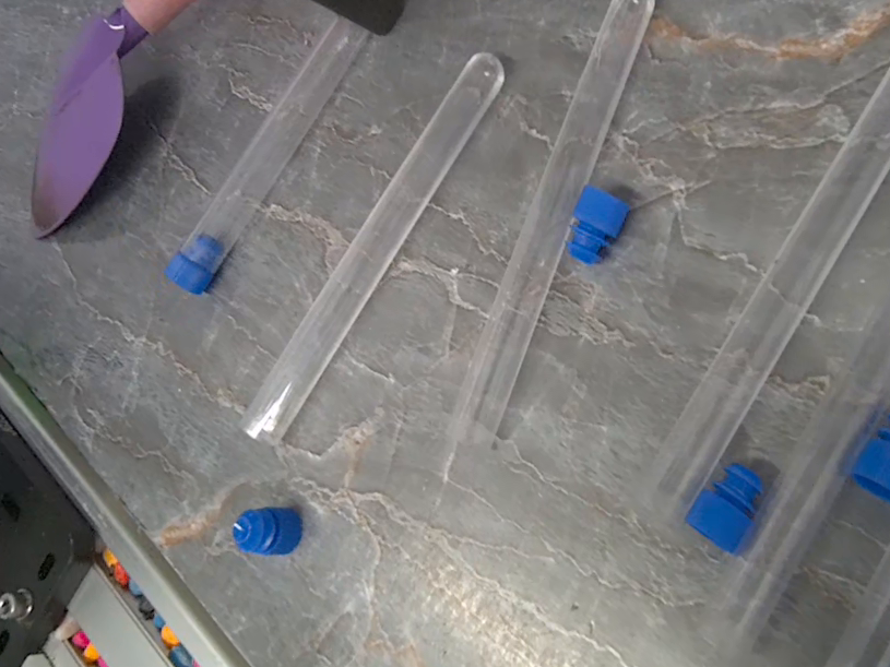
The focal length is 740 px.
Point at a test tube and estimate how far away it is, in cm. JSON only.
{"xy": [309, 350], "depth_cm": 26.7}
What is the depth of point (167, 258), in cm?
31.1
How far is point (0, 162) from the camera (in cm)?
37.1
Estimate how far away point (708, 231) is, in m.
0.223
